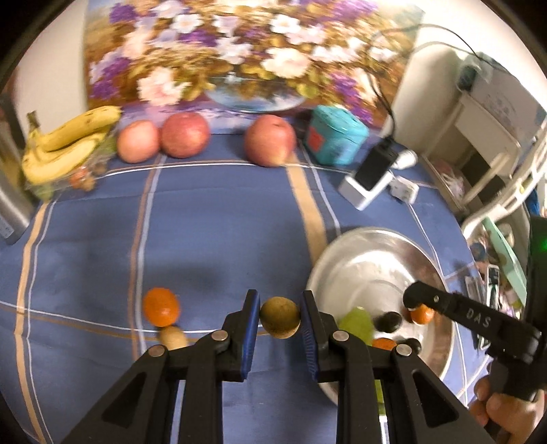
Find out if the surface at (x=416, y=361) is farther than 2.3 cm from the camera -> Yep.
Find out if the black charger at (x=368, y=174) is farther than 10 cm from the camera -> Yep.
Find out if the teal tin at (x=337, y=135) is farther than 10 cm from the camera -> Yep.
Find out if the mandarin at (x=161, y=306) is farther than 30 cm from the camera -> Nope.
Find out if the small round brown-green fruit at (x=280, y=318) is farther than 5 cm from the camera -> Yep.
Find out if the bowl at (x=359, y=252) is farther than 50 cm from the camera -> Nope.
